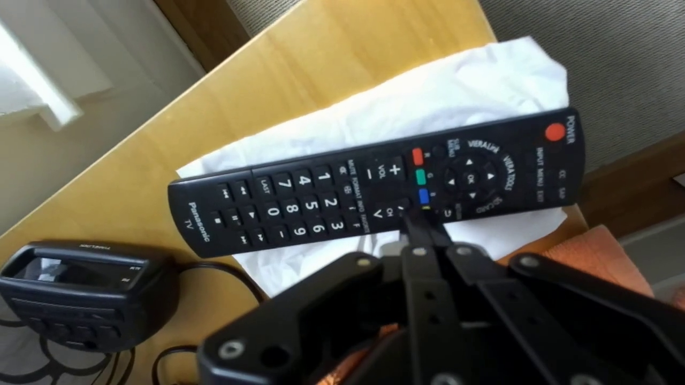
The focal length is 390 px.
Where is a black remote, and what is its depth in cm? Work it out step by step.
Location: (500, 167)
Endpoints: (177, 227), (584, 153)
Size in the image = sqrt((584 - 177)^2 + (227 - 153)^2) = 414 px
Actual size ≈ 21.3 cm
Depth = focal length * actual size / size in the image = 390 * 21.3 / 414 = 20.1 cm
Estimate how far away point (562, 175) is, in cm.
18.3
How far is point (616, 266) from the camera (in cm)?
21.0
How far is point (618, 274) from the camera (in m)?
0.21
